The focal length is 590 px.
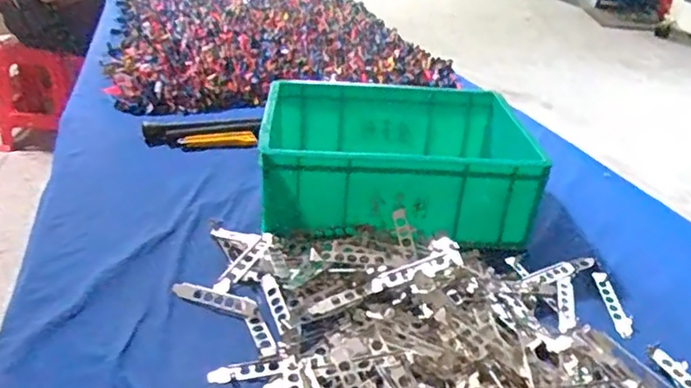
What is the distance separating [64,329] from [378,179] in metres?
0.433

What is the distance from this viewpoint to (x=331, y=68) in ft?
5.151

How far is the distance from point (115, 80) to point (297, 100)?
0.603m

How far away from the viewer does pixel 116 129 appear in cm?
117.4

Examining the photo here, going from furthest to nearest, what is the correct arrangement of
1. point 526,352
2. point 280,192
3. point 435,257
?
point 280,192
point 435,257
point 526,352

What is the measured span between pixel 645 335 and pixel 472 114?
510 mm

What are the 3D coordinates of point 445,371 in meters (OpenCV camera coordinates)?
(0.103, 0.183, 0.610)

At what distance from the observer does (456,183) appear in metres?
0.836

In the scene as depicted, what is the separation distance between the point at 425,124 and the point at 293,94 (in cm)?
25.8

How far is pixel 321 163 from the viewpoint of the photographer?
0.807 metres

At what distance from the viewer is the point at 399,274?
73.0 centimetres

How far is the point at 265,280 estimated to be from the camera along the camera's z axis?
0.767 m

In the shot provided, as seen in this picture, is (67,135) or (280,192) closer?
(280,192)

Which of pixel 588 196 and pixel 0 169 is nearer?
pixel 588 196

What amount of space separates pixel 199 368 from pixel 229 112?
2.584ft

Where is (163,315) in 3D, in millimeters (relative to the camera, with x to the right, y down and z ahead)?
(-219, 146, 713)

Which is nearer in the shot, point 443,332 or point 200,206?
point 443,332

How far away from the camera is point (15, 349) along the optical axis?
638 mm

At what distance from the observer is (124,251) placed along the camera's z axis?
81.0 cm

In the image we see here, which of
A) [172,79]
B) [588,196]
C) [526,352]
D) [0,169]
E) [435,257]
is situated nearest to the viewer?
[526,352]

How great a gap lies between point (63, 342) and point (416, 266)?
410 millimetres

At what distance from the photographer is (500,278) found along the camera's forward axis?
29.61 inches

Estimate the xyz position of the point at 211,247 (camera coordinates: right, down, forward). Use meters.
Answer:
(-0.190, 0.076, 0.840)
